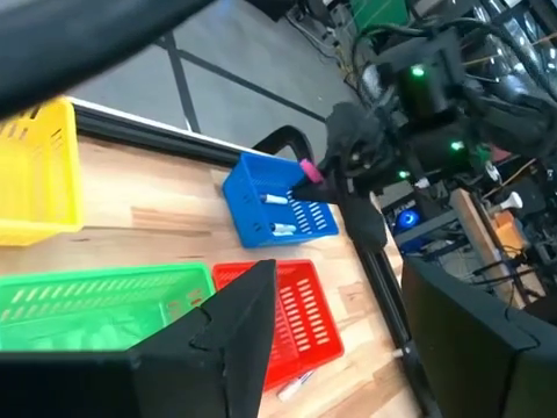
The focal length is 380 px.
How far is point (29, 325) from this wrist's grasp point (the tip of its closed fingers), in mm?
259

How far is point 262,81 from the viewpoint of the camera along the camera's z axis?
2.744 metres

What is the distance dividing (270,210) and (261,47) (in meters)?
2.836

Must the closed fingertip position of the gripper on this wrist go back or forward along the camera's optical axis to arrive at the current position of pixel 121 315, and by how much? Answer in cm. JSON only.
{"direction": "forward", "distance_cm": 21.2}

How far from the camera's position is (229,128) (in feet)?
7.054

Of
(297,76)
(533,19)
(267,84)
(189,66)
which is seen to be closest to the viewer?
(189,66)

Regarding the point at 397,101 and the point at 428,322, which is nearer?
the point at 428,322

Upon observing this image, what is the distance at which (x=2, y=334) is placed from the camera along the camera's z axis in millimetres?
258

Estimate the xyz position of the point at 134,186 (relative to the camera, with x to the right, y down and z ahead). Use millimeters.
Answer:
(-146, -23, 394)

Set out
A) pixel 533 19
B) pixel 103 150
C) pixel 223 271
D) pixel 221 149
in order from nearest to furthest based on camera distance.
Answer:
pixel 223 271 < pixel 103 150 < pixel 221 149 < pixel 533 19

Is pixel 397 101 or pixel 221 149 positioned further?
pixel 221 149

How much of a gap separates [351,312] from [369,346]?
5.7cm

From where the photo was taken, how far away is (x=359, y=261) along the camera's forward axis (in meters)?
0.660

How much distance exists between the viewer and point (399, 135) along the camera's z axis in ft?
1.232

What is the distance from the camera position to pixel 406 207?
98.81 inches

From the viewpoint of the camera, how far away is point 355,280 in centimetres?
62.0

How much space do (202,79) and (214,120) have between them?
0.302 m

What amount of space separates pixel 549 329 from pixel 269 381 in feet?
1.031

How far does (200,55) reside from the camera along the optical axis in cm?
230.8

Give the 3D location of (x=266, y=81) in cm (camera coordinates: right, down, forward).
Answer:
(-8.5, -93.4, 279.3)

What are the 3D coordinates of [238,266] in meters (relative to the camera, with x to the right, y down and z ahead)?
(-0.038, 0.056, 0.370)

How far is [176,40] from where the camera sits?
2.193 meters

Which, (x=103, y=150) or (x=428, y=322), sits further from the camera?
(x=103, y=150)

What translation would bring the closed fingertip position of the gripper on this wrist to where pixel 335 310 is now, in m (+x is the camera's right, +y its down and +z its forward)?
(0.065, 0.127, 0.432)

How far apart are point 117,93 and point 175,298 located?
154.5 cm

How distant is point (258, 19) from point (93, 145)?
3.292 meters

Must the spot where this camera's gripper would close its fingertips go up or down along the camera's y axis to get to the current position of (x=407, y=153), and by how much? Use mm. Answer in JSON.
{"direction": "up", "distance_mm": 77}
